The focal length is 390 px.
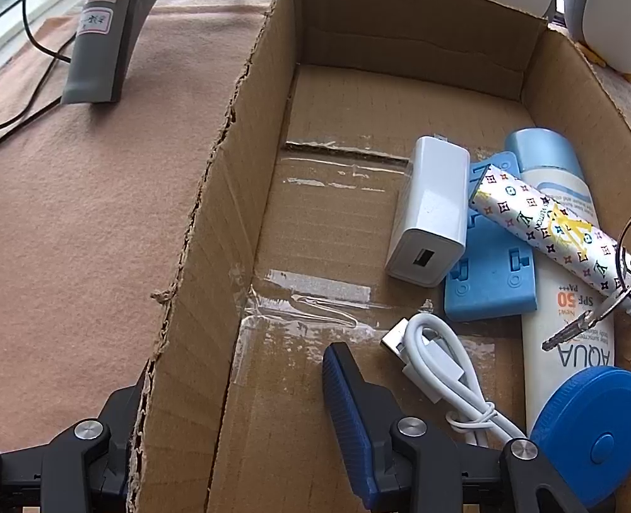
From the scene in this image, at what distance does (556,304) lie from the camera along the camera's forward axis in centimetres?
11.9

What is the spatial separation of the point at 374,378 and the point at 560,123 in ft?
0.57

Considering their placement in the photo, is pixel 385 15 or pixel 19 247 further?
pixel 385 15

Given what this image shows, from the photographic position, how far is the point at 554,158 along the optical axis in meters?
0.15

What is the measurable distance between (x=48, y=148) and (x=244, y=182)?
149 mm

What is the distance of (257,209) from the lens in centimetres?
14.7

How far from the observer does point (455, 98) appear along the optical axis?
212 mm

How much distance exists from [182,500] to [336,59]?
23.0 cm

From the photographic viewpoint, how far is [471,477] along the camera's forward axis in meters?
0.07

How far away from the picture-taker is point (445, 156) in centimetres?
13.7

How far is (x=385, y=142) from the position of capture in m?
0.18

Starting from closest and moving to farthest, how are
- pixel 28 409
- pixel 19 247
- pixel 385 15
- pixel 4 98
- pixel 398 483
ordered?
pixel 398 483, pixel 28 409, pixel 19 247, pixel 385 15, pixel 4 98

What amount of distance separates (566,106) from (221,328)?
21.0 centimetres

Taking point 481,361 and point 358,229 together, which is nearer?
point 481,361

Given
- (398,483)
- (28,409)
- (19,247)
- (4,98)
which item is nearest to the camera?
(398,483)

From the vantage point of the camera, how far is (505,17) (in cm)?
17.7

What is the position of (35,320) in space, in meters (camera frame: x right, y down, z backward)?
(-0.118, 0.028, -0.132)

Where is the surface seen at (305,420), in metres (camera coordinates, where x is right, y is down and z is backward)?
(-0.002, 0.054, -0.120)

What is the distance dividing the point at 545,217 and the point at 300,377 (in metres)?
0.10

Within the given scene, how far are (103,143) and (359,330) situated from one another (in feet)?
0.54

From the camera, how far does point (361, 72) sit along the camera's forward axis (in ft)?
0.71

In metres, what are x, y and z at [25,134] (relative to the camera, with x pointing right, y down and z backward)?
(-0.182, -0.080, -0.189)

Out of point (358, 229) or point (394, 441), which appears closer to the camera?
point (394, 441)
